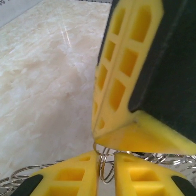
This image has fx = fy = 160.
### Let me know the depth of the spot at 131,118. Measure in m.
Looks like 0.045 meters.

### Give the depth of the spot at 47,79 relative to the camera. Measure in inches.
Roughly 12.8 inches.

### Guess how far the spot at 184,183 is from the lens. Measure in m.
I'd say 0.057 meters.

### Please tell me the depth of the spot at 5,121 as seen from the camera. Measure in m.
I'd say 0.274 meters.

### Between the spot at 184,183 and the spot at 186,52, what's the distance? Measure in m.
Just about 0.049 meters.

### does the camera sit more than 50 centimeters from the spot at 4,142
no

